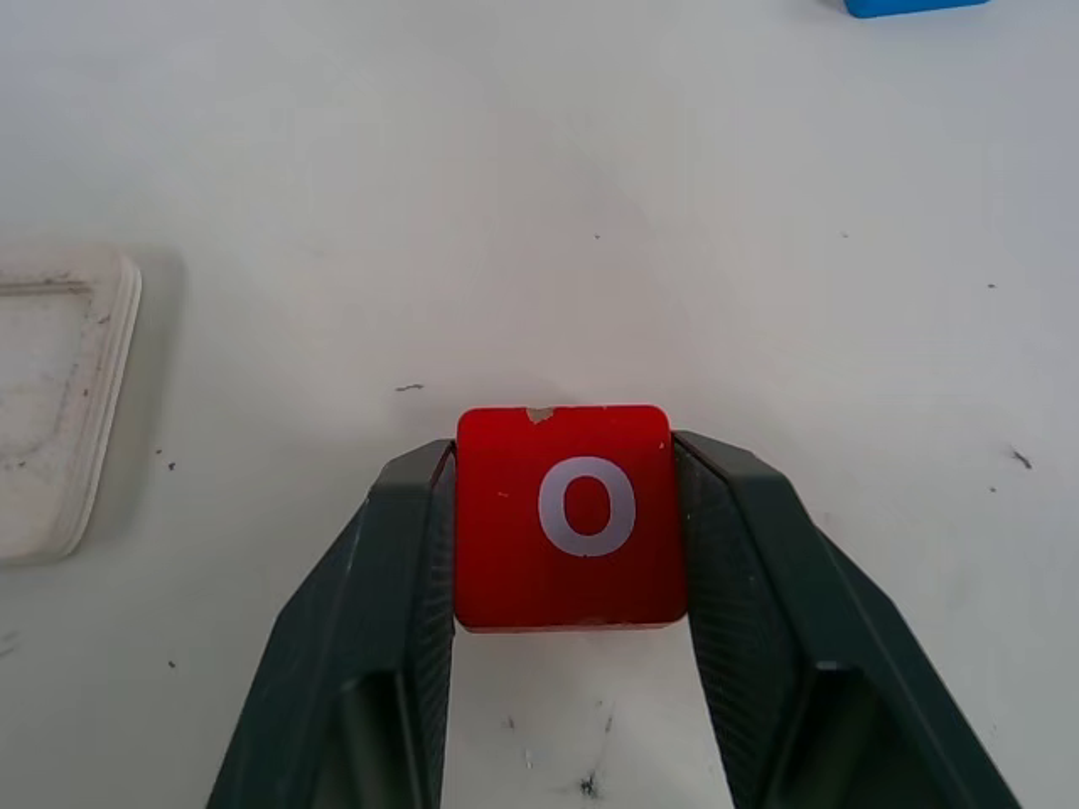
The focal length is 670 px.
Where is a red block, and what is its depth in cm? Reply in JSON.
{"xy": [567, 489], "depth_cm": 9.5}
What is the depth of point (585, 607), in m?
0.091
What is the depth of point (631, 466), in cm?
9.5
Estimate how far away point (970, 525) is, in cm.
11.3
